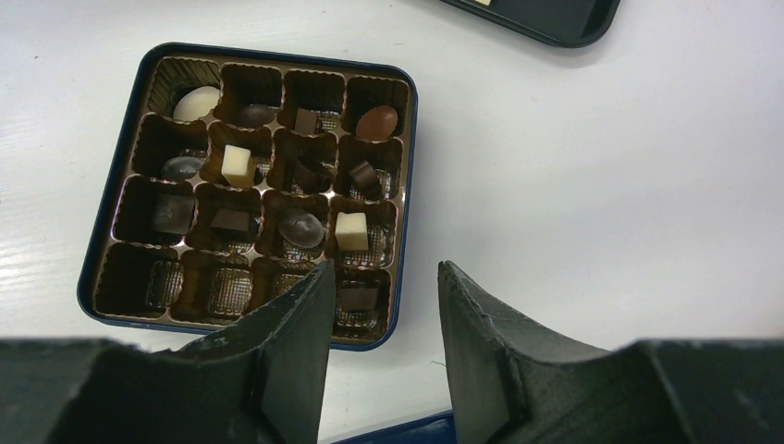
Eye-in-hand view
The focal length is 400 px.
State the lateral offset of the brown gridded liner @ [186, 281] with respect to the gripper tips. Left: 12.6 centimetres.
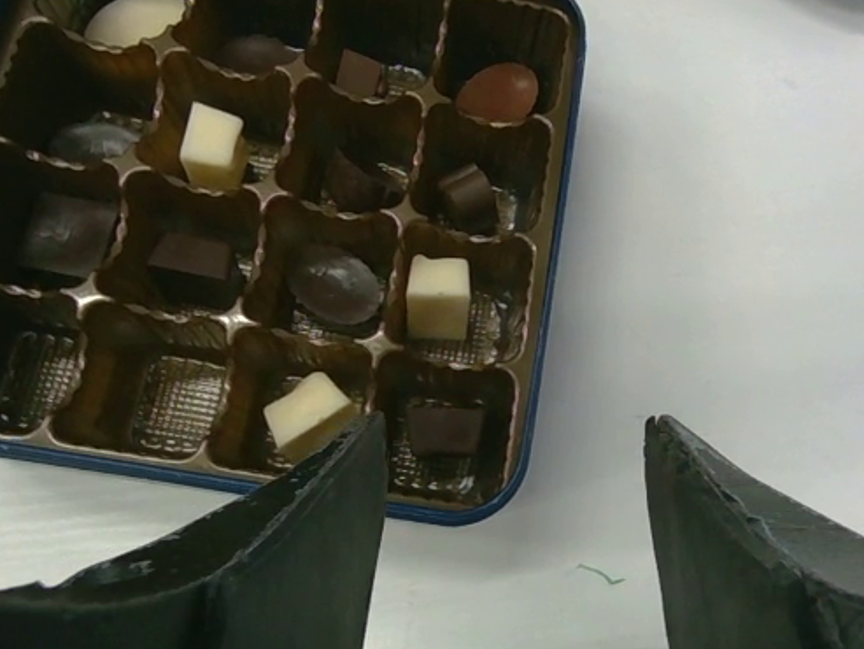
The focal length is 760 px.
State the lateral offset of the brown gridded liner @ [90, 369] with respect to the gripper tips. Left: 12.7 centimetres.
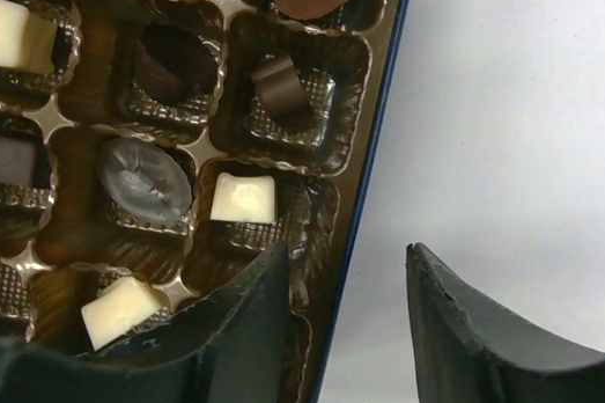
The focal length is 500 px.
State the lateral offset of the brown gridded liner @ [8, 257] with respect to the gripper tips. Left: 9.7 centimetres.
